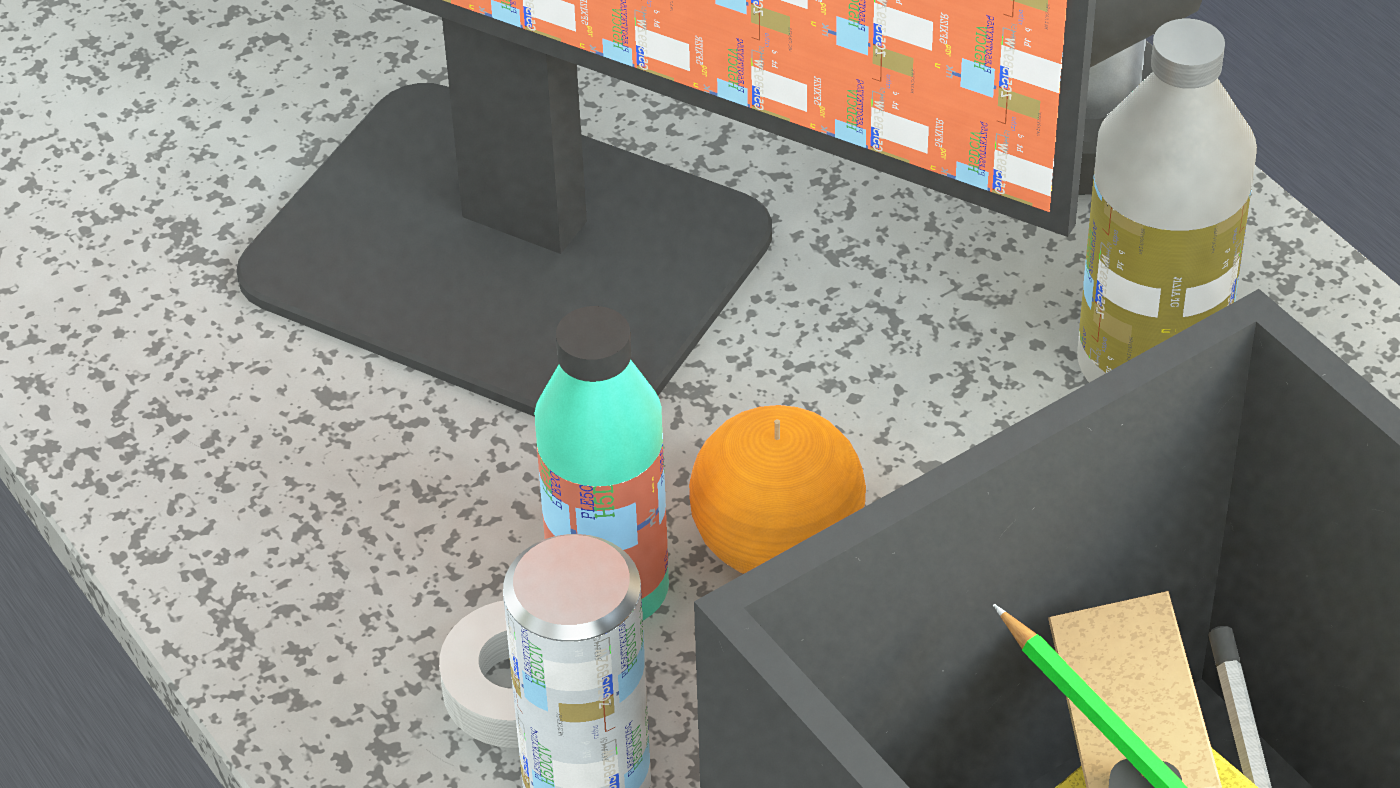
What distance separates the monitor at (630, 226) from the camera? approximately 5.1 ft
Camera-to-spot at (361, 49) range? approximately 5.4 ft
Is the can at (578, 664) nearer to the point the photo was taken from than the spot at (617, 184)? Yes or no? yes
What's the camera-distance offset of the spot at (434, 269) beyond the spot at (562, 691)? approximately 0.9 ft
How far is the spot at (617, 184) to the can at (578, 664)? approximately 1.3 ft
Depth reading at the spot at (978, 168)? approximately 4.4 ft
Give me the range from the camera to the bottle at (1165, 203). approximately 4.5 ft
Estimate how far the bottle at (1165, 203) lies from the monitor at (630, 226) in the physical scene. approximately 0.9 ft
